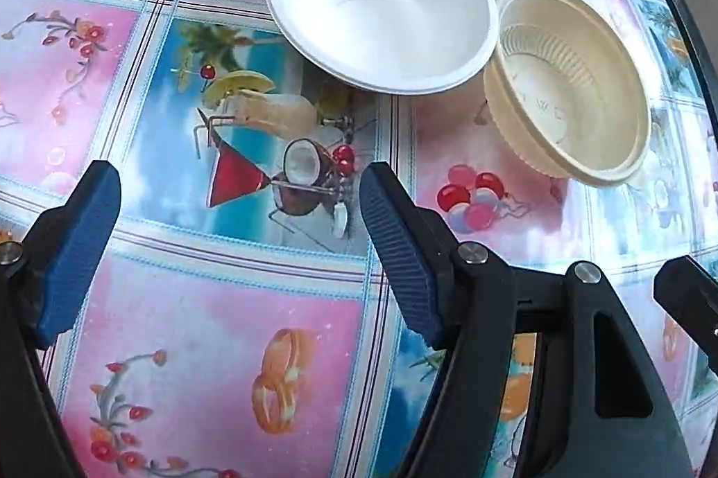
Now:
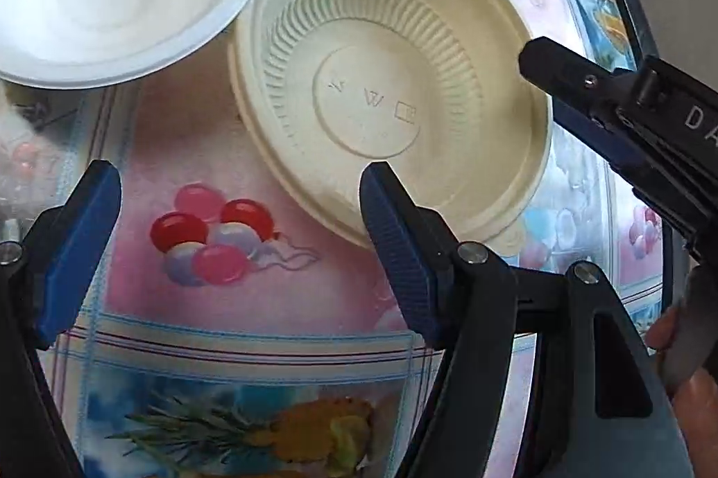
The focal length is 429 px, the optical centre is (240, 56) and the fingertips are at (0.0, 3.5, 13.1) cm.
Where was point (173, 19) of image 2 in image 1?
[428, 55]
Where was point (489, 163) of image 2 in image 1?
[611, 148]
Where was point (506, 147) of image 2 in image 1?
[621, 139]
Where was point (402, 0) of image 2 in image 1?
[551, 40]
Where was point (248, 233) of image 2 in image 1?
[491, 194]
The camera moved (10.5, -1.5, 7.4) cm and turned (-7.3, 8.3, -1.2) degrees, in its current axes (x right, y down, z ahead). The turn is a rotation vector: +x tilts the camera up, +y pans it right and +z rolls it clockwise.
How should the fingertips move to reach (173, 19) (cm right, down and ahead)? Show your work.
Same point in image 1: (428, 55)
Lens distortion: too large to triangulate
Estimated depth ≈ 17.9 cm
Right of the camera = (x - centre x) · depth / focal length = (173 - 240) · 17.9 / 429 = -2.8 cm
Down from the camera = (y - centre y) · depth / focal length = (19 - 56) · 17.9 / 429 = -1.5 cm
From the fingertips = (right, down, depth) - fingertips = (-2.8, -1.5, 17.9) - (0.0, 3.5, 13.1) = (-2.8, -5.0, 4.8) cm
Is that point where the fingertips would close? no
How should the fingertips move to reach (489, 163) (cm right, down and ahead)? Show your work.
Same point in image 1: (611, 148)
Lens distortion: too large to triangulate
Estimated depth ≈ 15.9 cm
Right of the camera ≈ 10.8 cm
Down from the camera ≈ 4.6 cm
From the fingertips = (right, down, depth) - fingertips = (10.8, 4.6, 15.9) - (0.0, 3.5, 13.1) = (10.8, 1.1, 2.8) cm
Is that point where the fingertips would close? no
